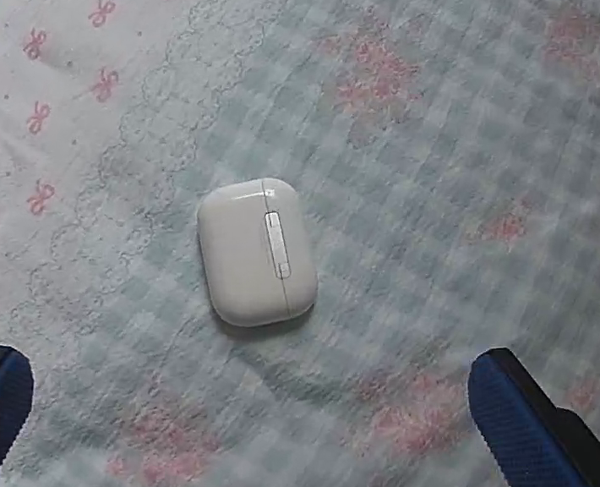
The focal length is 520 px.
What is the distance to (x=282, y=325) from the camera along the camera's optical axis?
0.703 ft

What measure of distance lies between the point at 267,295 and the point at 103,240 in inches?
3.02

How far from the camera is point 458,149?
8.96 inches

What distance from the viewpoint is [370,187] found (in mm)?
223

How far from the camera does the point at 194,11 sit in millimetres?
226

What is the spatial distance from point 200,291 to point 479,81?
162mm

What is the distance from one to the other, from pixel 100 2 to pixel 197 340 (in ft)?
0.554

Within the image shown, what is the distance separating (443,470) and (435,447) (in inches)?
0.49

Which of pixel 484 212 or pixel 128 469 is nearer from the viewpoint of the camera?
pixel 128 469

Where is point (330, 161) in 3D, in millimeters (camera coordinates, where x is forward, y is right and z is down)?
(223, 13, -36)

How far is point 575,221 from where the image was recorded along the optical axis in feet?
0.751

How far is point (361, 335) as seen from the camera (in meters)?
0.216

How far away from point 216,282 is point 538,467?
0.144 metres

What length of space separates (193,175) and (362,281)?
0.280ft

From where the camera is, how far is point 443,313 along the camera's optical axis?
0.719 feet

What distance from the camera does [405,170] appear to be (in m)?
0.225

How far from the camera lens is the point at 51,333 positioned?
20.9 cm

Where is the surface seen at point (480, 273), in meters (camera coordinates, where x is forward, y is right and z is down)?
(0.222, 0.081, 0.014)

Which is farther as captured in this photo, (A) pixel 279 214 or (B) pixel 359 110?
(B) pixel 359 110

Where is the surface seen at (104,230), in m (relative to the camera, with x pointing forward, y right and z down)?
(0.215, -0.085, -0.005)

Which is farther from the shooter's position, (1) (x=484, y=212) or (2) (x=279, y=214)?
(1) (x=484, y=212)
